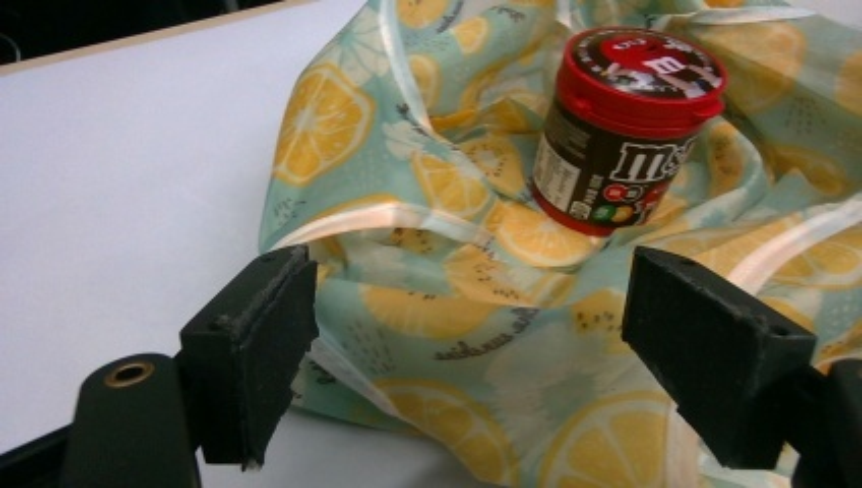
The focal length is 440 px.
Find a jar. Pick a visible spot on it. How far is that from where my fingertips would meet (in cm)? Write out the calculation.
Where the fingertips would meet: pixel (468, 273), depth ≈ 11.4 cm
Jar: pixel (623, 127), depth ≈ 17.0 cm
Ahead = object depth − fingertip depth = 17.0 − 11.4 = 5.6 cm
Right of the fingertips ≈ 6.4 cm
Down from the fingertips ≈ -5.3 cm
Distance = √(ahead² + right² + down²) = √(5.6² + 6.4² + (-5.3)²) = 10.0 cm
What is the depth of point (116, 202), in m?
0.223
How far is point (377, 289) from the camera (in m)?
0.121
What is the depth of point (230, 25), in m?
0.350
